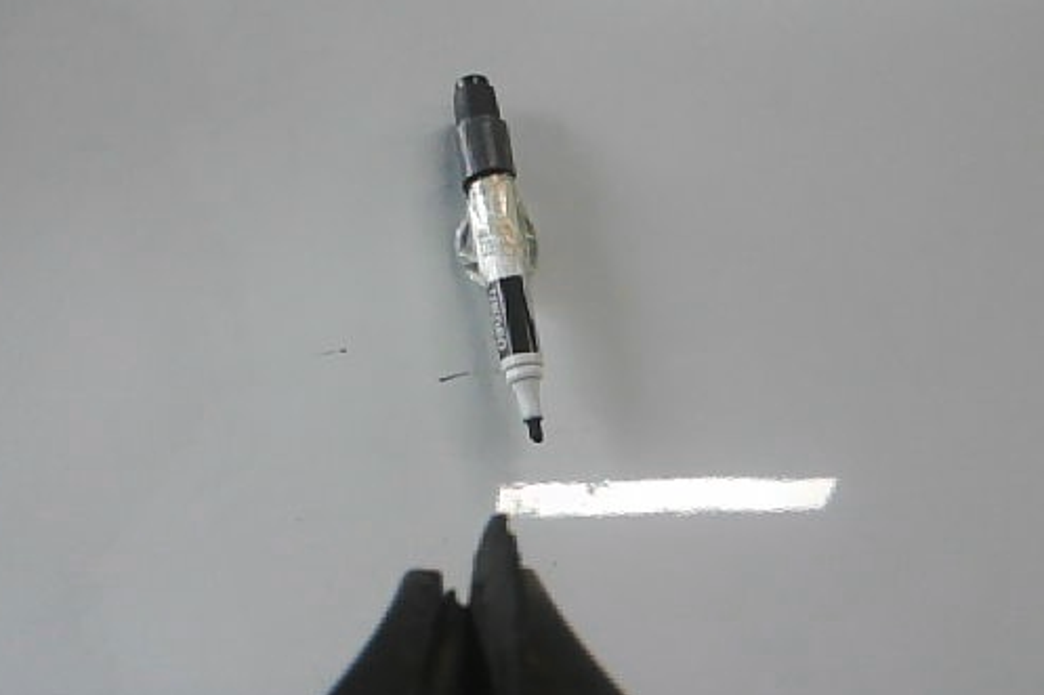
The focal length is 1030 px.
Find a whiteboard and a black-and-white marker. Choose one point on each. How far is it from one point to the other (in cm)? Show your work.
Whiteboard: pixel (76, 265), depth ≈ 37.9 cm
Black-and-white marker: pixel (505, 288), depth ≈ 35.3 cm
Difference across the image ≈ 15.6 cm
Depth difference = 37.9 - 35.3 = 2.6 cm
Total distance = sqrt(difference across the image^2 + depth difference^2) = sqrt(15.6^2 + 2.6^2) = 15.8 cm
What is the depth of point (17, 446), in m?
0.366
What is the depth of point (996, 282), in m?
0.387
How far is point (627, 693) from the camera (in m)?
0.357
